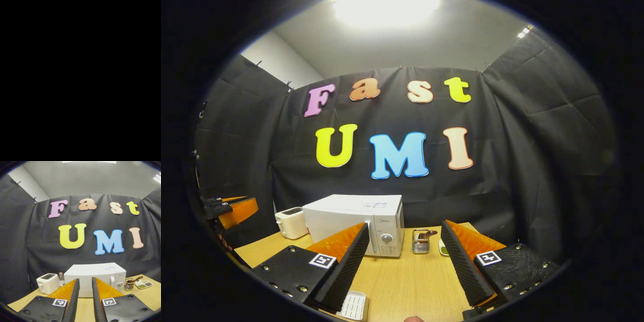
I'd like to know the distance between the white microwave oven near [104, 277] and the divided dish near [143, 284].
47.9 centimetres
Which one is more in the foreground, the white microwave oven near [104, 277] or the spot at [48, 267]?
the white microwave oven near [104, 277]
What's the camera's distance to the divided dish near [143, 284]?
44.3 centimetres
